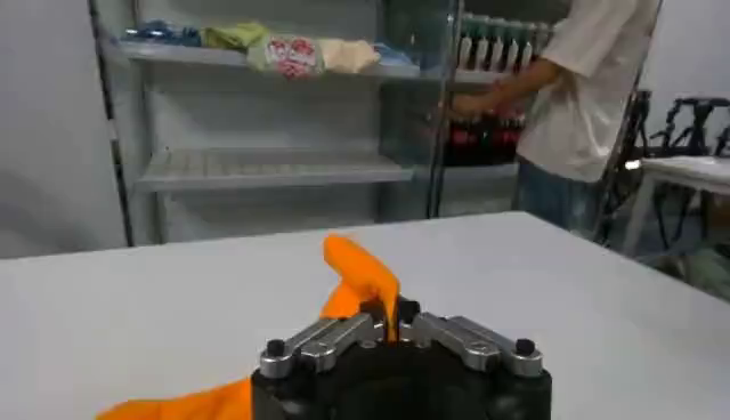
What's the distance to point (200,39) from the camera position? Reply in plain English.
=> Point (200,39) sits about 1081 mm away.
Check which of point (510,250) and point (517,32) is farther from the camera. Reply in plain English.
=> Looks like point (517,32).
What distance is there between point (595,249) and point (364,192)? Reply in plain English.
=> 1151 mm
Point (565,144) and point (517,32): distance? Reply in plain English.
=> Roughly 574 mm in a straight line.
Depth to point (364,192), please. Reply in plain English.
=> Its depth is about 1722 mm.
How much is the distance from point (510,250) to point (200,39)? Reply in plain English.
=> I'd say 1023 mm.
